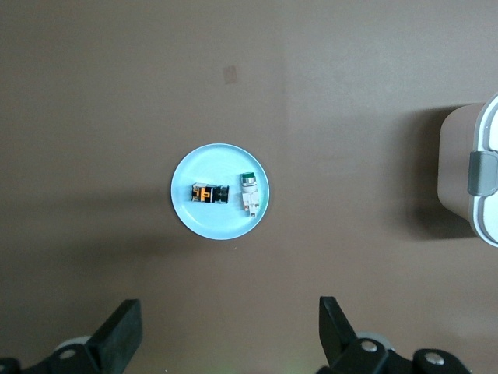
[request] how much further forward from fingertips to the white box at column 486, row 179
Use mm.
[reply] 263 mm
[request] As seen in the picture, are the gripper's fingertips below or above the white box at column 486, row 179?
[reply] below
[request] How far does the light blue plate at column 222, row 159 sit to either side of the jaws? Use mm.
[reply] 45 mm left
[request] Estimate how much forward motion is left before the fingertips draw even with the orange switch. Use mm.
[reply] 392 mm
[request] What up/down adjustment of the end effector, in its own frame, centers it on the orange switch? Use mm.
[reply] 21 mm up
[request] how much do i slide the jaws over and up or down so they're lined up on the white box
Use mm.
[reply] 341 mm right / 55 mm up
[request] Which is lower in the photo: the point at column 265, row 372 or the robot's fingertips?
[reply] the point at column 265, row 372
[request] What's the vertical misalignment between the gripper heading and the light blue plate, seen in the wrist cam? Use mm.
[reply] 85 mm up
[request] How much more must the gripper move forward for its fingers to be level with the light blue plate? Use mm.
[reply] 411 mm
